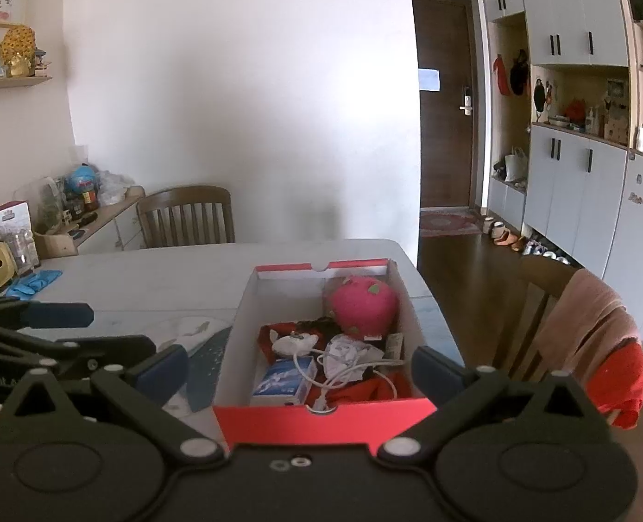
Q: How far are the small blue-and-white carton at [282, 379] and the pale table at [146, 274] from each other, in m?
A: About 0.551 m.
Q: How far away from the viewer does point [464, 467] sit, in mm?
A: Somewhere near 47 mm.
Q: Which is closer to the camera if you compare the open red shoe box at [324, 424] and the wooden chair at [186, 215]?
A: I'd say the open red shoe box.
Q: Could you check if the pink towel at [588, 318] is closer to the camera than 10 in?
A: Nope.
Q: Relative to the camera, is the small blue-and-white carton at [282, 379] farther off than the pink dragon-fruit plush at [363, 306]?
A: Nope.
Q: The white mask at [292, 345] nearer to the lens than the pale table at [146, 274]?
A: Yep.
